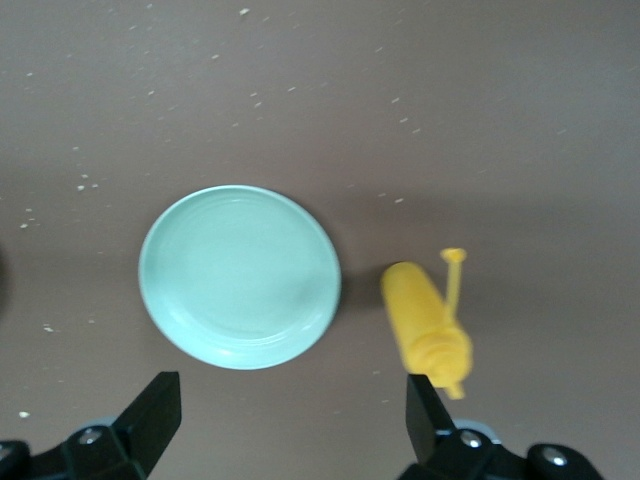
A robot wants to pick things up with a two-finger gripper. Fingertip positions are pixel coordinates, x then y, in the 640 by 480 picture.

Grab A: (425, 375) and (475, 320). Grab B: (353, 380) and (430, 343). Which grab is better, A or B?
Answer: A

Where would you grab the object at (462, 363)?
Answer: [[388, 357], [468, 318]]

